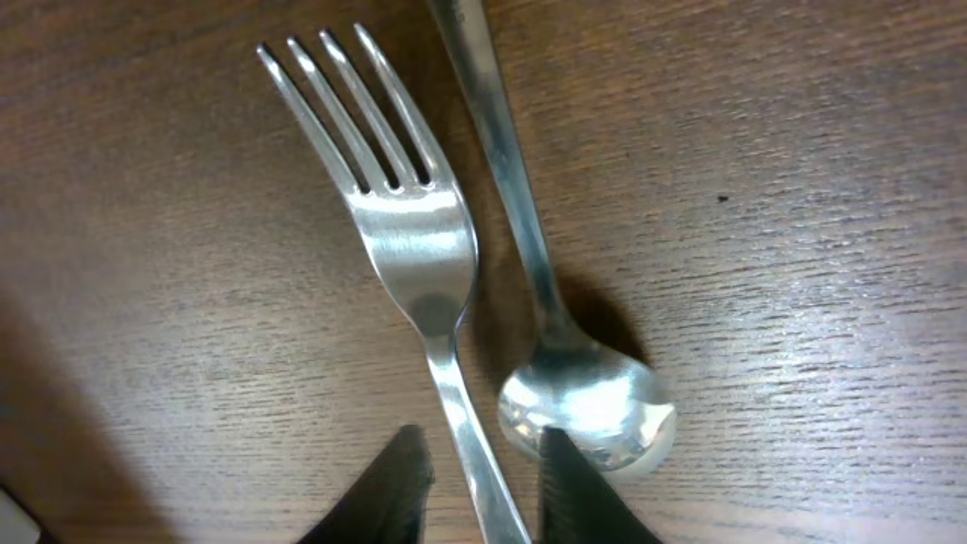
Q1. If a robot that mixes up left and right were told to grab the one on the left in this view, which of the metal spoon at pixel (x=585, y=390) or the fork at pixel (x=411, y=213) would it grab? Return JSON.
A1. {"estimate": "the metal spoon"}

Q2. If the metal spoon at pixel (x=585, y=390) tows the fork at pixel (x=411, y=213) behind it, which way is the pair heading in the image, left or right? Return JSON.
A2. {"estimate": "right"}

